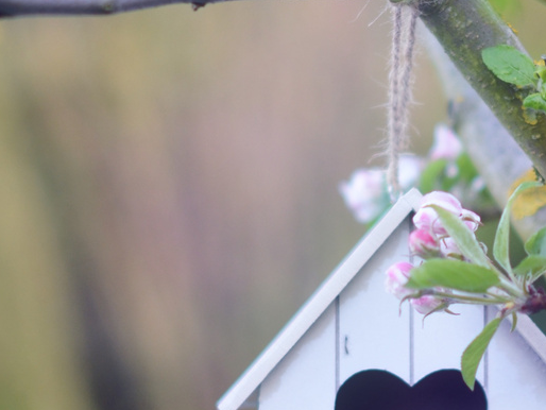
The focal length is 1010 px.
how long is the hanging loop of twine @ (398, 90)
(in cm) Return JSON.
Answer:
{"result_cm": 8.0}
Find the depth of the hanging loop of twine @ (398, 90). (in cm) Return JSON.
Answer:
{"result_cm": 41.6}
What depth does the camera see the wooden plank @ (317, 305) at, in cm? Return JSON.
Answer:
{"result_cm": 40.5}
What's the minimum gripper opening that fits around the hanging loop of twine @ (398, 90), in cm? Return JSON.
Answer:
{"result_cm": 0.9}
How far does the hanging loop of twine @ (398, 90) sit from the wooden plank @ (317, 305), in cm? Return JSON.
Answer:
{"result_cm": 9.3}
